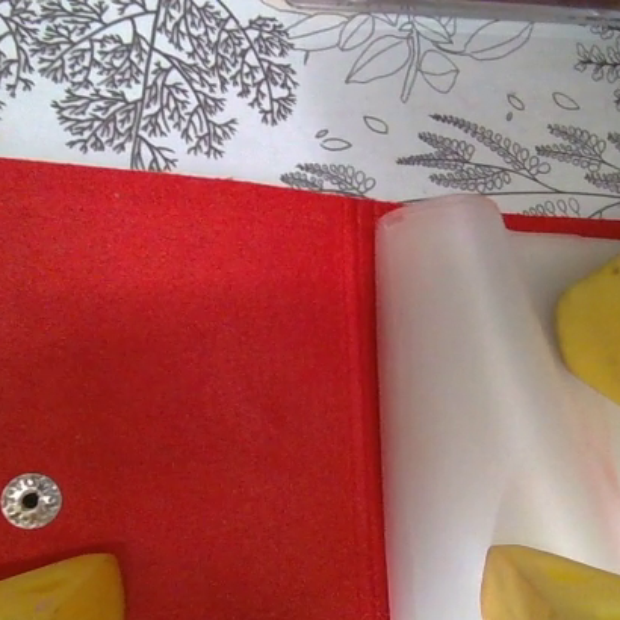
Aligning the fingers with the card holder at column 167, row 378, as seen in the wrist camera, takes a vertical move of 25mm up.
The arm's lateral step to align the jaws with the card holder at column 167, row 378 is 24mm to the left.
The axial distance from the jaws to the card holder at column 167, row 378 is 22mm.
